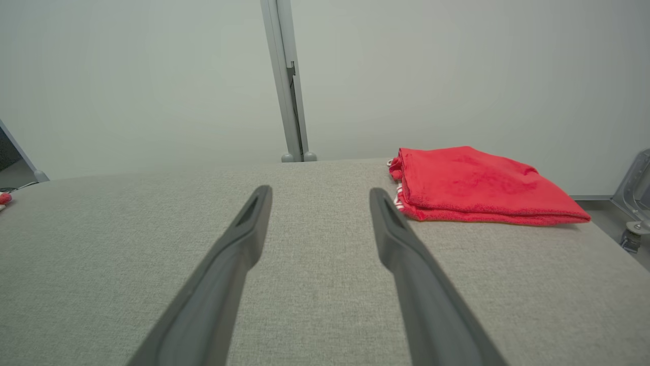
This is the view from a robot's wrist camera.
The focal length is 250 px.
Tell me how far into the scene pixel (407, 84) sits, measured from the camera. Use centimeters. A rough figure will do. about 63 cm
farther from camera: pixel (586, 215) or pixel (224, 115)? pixel (224, 115)
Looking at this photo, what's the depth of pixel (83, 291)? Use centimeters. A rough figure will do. about 25 cm
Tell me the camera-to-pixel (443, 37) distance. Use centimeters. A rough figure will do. about 57 cm
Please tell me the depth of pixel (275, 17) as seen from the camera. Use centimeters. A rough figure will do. about 58 cm
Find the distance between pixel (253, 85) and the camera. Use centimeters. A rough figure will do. about 66 cm
